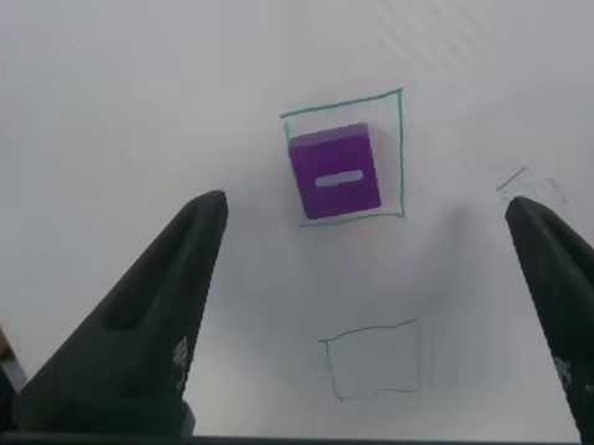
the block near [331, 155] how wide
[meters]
roughly 0.029 meters
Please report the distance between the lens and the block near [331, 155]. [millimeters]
roughly 145 millimeters
